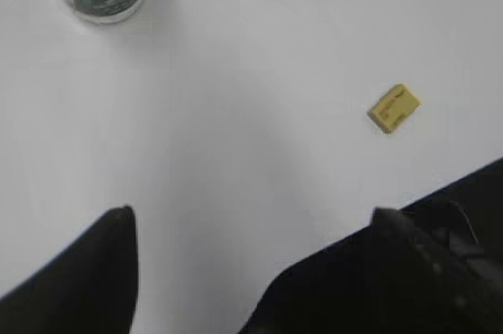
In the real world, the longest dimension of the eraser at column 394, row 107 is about 0.034 metres.
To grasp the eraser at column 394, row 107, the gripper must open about 0.023 metres.
